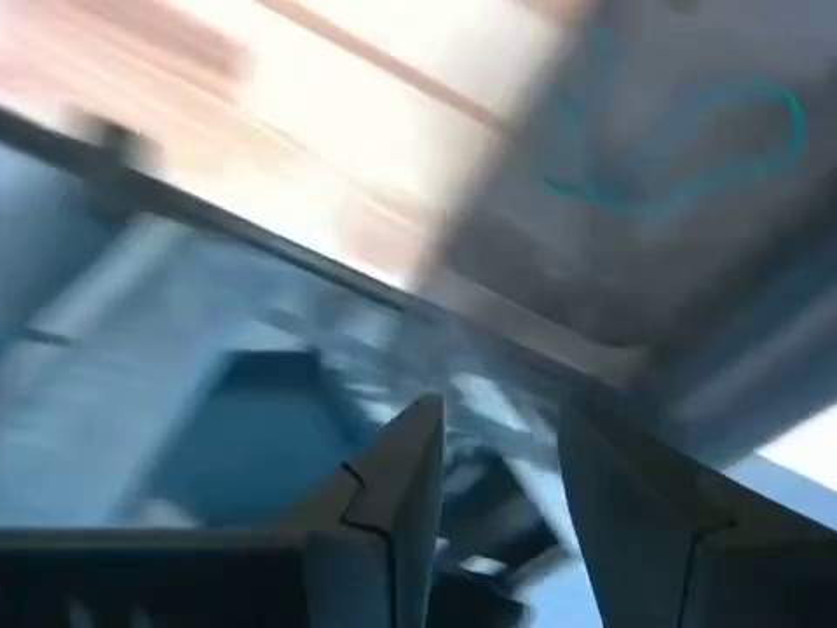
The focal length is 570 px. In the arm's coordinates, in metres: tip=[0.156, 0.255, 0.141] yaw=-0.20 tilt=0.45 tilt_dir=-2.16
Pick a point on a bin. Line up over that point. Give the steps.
Bin: at (796, 227)
Where the gripper would land: (548, 92)
Gap right in the image ≈ 0.108 m
Gap up in the image ≈ -0.048 m
Image right, in the arm's axes = (cos(yaw), sin(yaw)) = (cos(-0.20), sin(-0.20)) = (0.980, -0.199)
Image up, in the arm's axes = (-sin(yaw), cos(yaw)) = (0.199, 0.980)
Move = gap right × image right + gap up × image up = 0.108 × (0.980, -0.199) + (-0.048) × (0.199, 0.980) = (0.096, -0.069) m
New position = tip + move = (0.156, 0.255) + (0.096, -0.069) = (0.252, 0.186) m
Distance to move = √(0.096² + (-0.069)²) = 0.118 m
Already lined up (within 0.02 m)? 0.118 ≥ 0.02, so no
